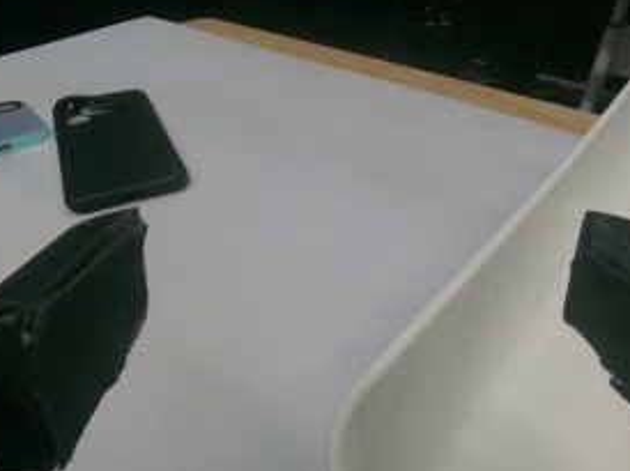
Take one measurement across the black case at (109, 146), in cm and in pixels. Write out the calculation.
Real size ≈ 7.3 cm
Opposite edges: (61, 158), (167, 133)
Apparent size = √((167 - 61)² + (158 - 133)²) = 109 px
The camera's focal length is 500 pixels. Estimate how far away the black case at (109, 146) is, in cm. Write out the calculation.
Depth = focal length × real size / apparent size = 500 × 7.3 / 109 = 33.5 cm
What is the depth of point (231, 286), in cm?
25.7
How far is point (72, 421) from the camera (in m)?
0.070
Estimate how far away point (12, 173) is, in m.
0.346
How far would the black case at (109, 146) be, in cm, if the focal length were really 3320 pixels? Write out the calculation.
Depth = focal length × real size / apparent size = 3320 × 7.3 / 109 = 222.3 cm
